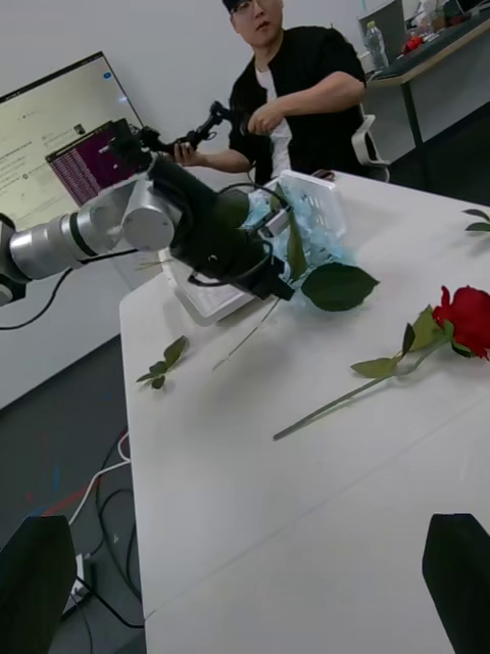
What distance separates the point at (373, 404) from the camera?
About 0.49 m
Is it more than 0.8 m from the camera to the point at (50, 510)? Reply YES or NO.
YES
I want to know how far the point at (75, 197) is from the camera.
About 2.00 m
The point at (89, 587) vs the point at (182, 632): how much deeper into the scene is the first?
About 0.97 m
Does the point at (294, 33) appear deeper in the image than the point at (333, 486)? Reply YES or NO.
YES
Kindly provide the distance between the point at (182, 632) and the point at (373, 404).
About 0.32 m
